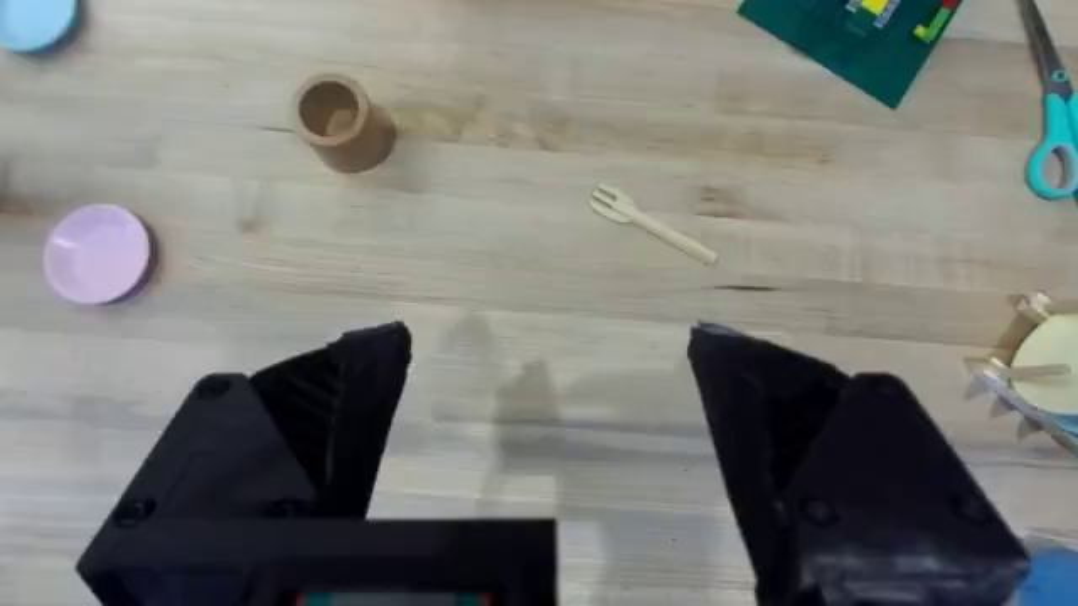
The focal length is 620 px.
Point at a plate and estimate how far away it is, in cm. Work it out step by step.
Location: (98, 255)
Opposite edges: (100, 204), (100, 303)
Apparent size = 303 − 204 = 99 px
Physical size ≈ 7.9 cm
Distance = focal length × physical size / apparent size = 620 × 7.9 / 99 = 49.5 cm
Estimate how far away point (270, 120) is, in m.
0.510
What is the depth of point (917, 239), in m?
0.511
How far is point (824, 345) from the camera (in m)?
0.495
